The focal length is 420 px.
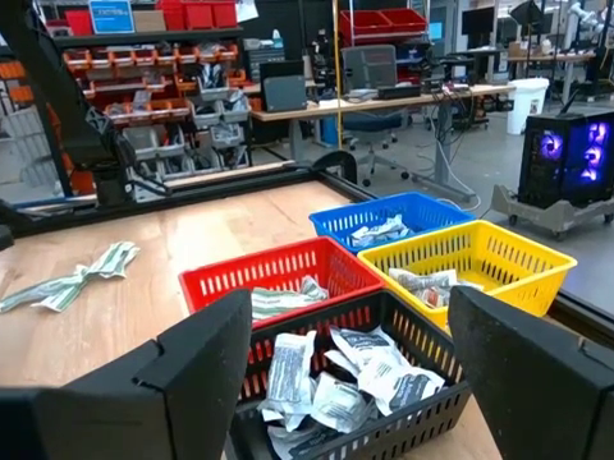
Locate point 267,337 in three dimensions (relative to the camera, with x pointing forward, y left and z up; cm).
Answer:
(29.5, 2.8, -7.7)

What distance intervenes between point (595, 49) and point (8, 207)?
5.629 metres

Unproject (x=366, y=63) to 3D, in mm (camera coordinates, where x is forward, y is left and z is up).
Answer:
(3444, -494, 1380)

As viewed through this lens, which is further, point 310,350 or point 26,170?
point 26,170

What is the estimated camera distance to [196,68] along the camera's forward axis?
7.265 feet

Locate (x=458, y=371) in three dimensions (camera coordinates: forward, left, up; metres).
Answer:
(0.259, -0.095, -0.089)

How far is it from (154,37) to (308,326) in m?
2.183

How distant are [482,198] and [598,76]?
10.466 ft

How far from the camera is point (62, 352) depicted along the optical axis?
372mm

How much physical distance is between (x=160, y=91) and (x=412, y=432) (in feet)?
7.619

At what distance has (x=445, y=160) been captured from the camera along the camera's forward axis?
305.5cm

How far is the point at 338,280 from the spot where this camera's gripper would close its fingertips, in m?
0.294

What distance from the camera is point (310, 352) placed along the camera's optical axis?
273 mm

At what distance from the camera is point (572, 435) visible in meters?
0.063

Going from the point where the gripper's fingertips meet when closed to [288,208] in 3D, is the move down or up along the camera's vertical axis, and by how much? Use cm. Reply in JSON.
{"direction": "up", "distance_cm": 5.3}

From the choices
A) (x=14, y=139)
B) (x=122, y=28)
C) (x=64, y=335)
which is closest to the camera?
(x=64, y=335)

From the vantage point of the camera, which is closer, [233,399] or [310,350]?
[233,399]

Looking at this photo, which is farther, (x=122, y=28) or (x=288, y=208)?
(x=122, y=28)

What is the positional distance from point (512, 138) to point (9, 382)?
15.136 feet

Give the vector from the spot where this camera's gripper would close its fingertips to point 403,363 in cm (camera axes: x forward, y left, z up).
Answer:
(18.1, -5.7, -7.4)

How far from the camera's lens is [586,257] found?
201.1 centimetres

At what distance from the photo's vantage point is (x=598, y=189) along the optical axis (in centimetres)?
235.9

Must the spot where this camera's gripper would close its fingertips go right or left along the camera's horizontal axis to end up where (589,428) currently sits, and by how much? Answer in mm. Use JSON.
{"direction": "right", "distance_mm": 30}

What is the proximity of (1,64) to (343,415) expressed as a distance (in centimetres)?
284.8

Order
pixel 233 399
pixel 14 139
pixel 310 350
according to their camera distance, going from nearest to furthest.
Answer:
pixel 233 399 < pixel 310 350 < pixel 14 139

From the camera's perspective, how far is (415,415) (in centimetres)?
23.8

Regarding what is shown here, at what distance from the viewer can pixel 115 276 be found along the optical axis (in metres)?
0.503
